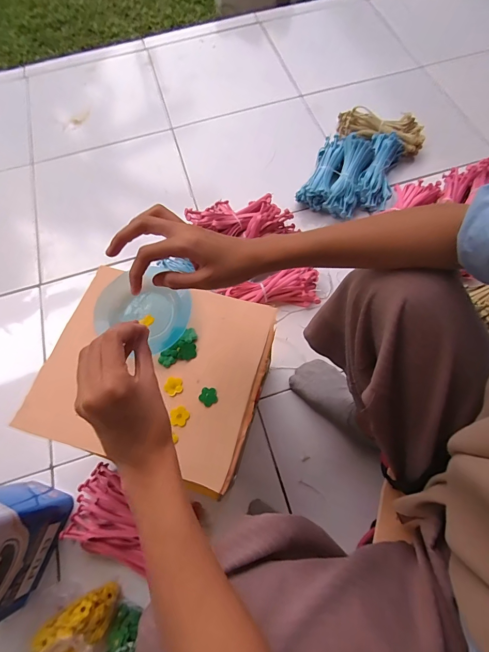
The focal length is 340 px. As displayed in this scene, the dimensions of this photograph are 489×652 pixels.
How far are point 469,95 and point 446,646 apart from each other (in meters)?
1.369

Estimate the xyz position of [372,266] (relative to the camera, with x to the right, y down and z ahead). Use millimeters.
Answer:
(126, -60, 331)

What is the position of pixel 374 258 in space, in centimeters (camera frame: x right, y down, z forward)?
(12.7, -6.7, 32.5)

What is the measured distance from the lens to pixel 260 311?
18.44 inches

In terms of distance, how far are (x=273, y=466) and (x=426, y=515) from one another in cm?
30.0

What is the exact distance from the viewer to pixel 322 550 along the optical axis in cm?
39.4

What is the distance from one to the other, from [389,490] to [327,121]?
3.538ft

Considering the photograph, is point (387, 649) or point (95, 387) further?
point (387, 649)

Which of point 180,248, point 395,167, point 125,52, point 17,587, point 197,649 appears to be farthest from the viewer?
point 125,52

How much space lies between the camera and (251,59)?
105.7 cm

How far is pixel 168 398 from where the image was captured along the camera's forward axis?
442 millimetres

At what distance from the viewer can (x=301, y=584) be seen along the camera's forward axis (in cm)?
31.3

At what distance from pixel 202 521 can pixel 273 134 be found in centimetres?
93.8

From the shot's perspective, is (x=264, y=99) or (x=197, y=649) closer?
(x=197, y=649)

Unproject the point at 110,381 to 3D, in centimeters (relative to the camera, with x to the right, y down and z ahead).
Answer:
(-10.0, 4.0, 25.8)

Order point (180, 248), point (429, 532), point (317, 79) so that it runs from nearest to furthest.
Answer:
1. point (180, 248)
2. point (429, 532)
3. point (317, 79)

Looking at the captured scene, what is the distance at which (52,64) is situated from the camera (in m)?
1.013

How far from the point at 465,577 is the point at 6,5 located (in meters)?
2.425

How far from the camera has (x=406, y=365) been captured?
342 mm

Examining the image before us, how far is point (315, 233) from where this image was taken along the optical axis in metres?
0.326

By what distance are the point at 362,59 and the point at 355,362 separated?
132.2 cm

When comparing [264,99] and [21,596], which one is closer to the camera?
[21,596]

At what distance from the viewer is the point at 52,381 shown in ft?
1.526
